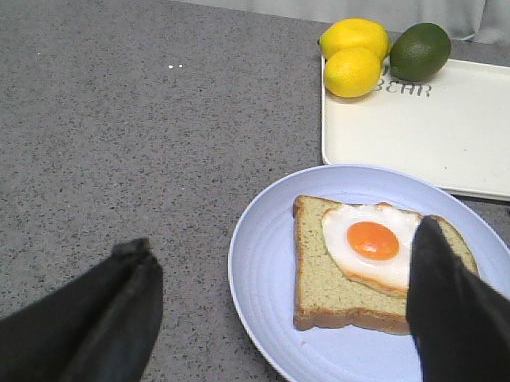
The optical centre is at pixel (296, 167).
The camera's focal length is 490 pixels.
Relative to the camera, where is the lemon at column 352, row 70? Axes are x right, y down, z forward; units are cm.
(6.3, -10.9, 55.1)
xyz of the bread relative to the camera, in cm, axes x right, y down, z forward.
(2.4, 9.3, 34.5)
